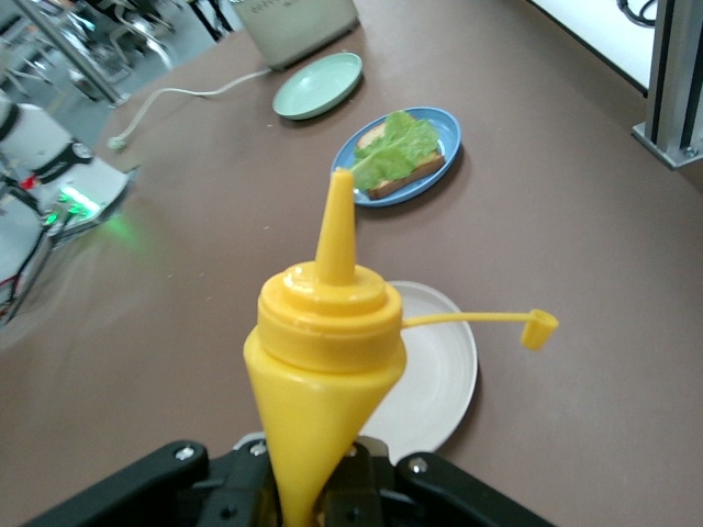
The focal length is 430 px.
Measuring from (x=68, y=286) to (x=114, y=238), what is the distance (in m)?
0.13

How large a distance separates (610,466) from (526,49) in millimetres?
609

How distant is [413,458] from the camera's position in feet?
0.37

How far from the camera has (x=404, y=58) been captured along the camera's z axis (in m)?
0.81

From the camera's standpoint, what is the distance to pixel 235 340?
1.830 ft

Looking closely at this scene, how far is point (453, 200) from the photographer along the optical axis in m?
0.54

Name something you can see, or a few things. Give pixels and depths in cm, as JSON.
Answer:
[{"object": "bottle", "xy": [321, 363], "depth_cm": 10.1}]

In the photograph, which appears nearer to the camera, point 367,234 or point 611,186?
point 611,186

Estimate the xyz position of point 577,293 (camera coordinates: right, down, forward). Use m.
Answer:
(0.212, 0.027, 0.403)

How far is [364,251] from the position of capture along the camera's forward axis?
55.4cm

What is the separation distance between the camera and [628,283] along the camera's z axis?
38.7 centimetres

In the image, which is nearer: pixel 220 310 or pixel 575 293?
pixel 575 293

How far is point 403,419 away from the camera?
15.59 inches

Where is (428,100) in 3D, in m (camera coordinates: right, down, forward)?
(0.122, -0.271, 0.695)

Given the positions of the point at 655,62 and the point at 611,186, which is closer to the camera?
the point at 655,62

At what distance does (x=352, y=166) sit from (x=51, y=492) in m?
0.59

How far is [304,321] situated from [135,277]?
2.483ft

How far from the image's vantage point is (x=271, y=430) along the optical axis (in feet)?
0.34
